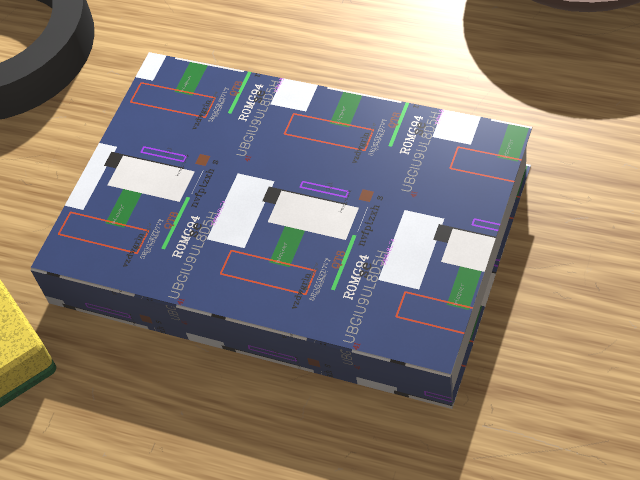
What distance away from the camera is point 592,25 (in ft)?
2.192

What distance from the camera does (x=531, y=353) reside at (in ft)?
1.849

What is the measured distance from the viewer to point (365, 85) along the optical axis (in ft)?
2.175

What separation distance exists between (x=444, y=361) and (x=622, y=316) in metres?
0.093

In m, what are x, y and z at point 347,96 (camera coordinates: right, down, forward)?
(0.013, -0.070, 0.620)

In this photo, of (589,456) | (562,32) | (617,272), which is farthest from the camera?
(562,32)

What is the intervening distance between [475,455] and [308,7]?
281 millimetres

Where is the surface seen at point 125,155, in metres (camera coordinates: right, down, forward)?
(-0.094, -0.041, 0.615)

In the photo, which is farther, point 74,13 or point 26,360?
point 74,13

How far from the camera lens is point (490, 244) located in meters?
0.562

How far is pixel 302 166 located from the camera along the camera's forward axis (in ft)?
1.964

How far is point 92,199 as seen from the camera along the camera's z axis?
23.70 inches

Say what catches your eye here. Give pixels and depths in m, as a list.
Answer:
- book (292, 224): 0.581 m

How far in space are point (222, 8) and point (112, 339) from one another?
8.40 inches

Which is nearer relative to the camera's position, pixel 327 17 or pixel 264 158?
pixel 264 158

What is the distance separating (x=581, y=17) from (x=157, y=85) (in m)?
0.227

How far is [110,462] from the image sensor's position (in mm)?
557

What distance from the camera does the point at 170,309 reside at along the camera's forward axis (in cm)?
56.7
